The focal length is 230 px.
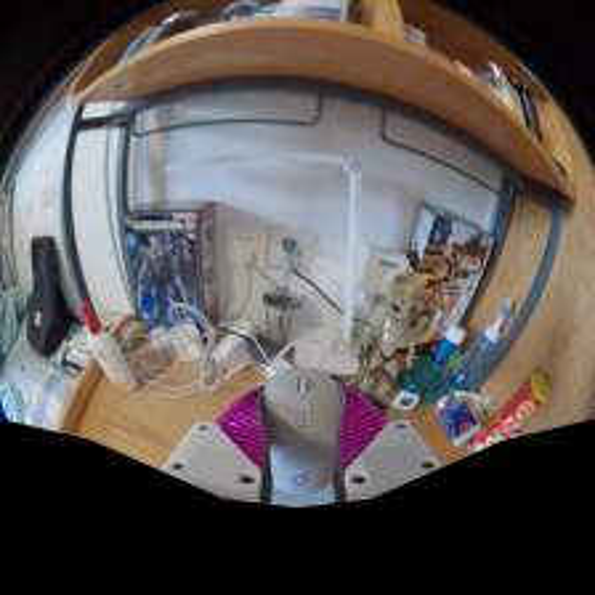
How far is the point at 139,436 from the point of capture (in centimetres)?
27.9

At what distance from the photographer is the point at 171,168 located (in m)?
0.38

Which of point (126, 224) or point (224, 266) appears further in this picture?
point (224, 266)

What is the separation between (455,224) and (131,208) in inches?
25.57

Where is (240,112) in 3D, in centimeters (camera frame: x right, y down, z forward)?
(-10.6, -33.9, 31.6)

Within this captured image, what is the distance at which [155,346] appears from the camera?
0.46 metres

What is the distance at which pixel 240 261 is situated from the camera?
483 mm

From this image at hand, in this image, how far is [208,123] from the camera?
0.24 m

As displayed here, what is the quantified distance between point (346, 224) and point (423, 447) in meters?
0.43

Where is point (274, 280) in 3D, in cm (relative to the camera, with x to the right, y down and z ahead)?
(-5.1, -3.6, 51.0)

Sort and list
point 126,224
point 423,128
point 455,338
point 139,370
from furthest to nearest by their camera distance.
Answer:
point 455,338
point 139,370
point 126,224
point 423,128

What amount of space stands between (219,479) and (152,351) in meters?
0.50

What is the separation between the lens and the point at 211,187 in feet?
1.33

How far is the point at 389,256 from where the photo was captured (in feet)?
1.39

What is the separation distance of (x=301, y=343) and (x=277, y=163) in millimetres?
380

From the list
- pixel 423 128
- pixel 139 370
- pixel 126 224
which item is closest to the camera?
pixel 423 128

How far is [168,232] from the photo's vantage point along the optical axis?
0.37 meters

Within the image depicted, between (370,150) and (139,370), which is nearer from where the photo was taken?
(370,150)

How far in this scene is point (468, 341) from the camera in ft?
1.67

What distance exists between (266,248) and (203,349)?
0.25 m

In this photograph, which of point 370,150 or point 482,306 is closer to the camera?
point 370,150

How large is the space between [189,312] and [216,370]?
140 millimetres

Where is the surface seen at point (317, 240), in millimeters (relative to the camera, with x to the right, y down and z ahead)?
(39, -115, 464)
